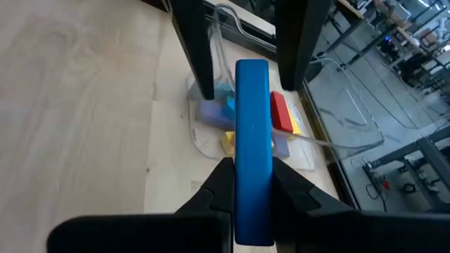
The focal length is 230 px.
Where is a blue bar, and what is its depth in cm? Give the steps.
Location: (254, 121)
Endpoints: (235, 153), (270, 152)
Apparent size = sqrt((270 - 235)^2 + (153 - 152)^2) = 35 px
Actual size ≈ 1.4 cm
Depth = focal length * actual size / apparent size = 230 * 1.4 / 35 = 9.2 cm
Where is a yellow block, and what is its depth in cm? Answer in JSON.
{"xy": [227, 140], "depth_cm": 28.2}
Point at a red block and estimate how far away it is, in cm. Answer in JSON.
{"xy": [282, 124], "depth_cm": 32.5}
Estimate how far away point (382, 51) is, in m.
3.623
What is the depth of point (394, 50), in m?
3.505
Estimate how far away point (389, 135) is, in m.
2.844
